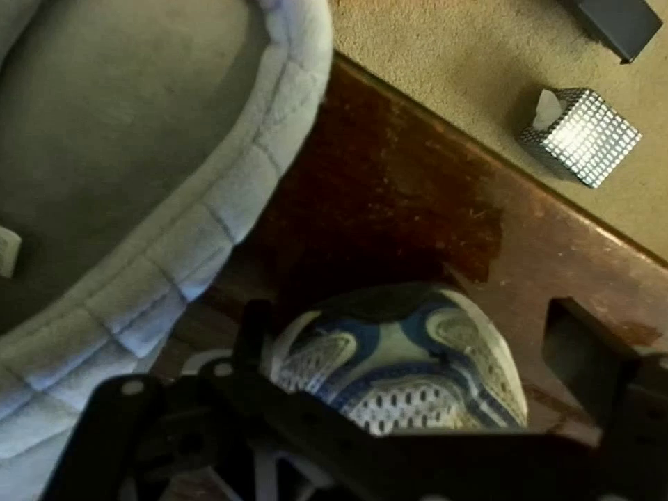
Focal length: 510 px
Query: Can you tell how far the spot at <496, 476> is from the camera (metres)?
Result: 0.09 m
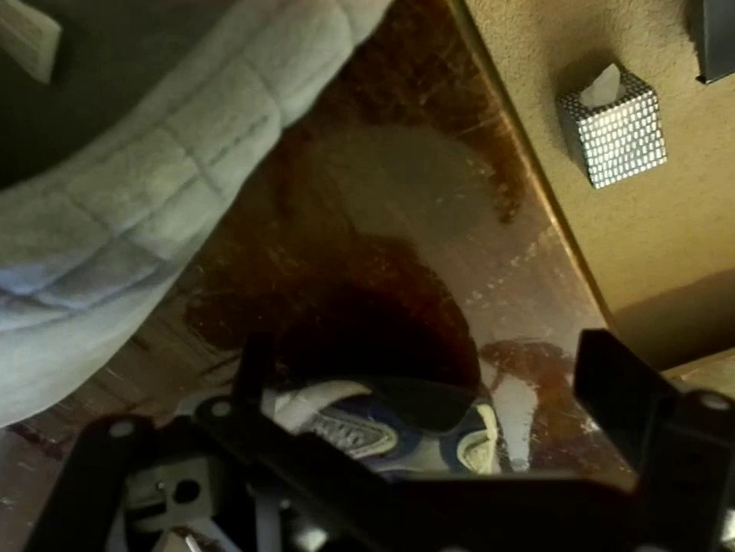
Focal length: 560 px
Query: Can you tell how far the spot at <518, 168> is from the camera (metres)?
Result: 0.17 m
